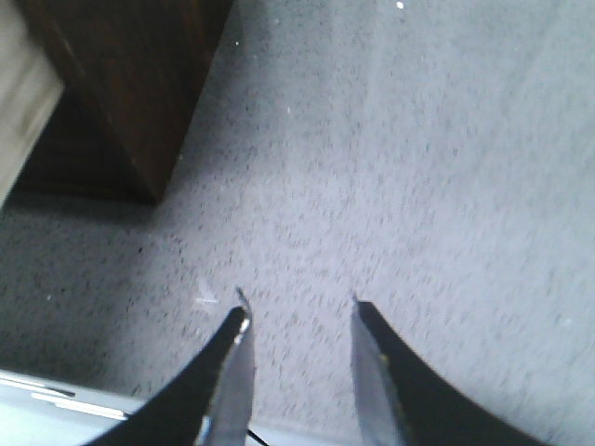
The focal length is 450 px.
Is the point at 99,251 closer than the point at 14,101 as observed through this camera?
No

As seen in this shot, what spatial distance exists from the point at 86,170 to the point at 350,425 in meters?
0.226

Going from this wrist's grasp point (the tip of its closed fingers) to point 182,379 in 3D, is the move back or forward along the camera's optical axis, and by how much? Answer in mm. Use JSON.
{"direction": "back", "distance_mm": 37}

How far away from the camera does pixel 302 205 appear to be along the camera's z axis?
1.069 ft

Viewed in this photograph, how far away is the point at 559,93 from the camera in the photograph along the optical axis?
0.370 meters

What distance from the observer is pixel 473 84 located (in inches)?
14.97

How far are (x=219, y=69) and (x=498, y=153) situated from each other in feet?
0.789

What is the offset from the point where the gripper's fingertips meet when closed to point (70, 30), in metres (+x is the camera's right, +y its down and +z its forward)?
(-0.105, -0.114, 0.089)

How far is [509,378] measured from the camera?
0.261 m

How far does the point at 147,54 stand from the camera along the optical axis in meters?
0.280

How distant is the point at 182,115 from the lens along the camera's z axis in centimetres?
35.1

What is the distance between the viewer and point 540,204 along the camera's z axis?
12.50 inches

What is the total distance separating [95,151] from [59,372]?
0.436ft

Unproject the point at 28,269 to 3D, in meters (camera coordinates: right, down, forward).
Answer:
(-0.183, 0.038, 0.308)

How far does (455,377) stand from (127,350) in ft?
0.636

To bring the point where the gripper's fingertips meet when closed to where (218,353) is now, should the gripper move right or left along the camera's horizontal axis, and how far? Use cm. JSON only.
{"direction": "left", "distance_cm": 1.7}

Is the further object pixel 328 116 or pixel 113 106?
pixel 328 116

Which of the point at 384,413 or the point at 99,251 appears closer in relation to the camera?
the point at 384,413

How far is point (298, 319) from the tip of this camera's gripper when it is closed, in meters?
0.170

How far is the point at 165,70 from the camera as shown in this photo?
310 millimetres

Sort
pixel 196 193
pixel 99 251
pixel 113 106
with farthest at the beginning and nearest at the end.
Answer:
pixel 196 193, pixel 99 251, pixel 113 106

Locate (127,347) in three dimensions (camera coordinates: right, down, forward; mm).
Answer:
(-105, 82, 279)

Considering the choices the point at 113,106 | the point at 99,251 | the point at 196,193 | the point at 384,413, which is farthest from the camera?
the point at 196,193

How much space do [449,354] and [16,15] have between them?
0.275m

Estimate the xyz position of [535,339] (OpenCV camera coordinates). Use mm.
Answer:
(139, 75, 272)

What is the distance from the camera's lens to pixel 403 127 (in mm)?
360

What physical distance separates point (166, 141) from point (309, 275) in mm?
140
